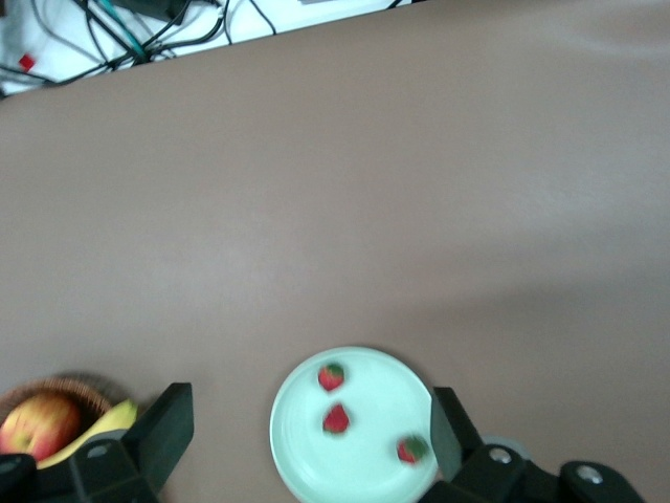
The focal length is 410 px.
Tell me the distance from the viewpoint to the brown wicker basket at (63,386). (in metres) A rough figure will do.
0.49 m
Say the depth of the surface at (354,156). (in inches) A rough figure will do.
20 in
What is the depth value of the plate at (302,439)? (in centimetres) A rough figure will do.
49 cm
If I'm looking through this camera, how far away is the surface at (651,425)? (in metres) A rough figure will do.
0.47 m
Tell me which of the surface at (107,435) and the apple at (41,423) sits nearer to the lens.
The surface at (107,435)
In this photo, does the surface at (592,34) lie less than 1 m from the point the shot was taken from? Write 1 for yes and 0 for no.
1
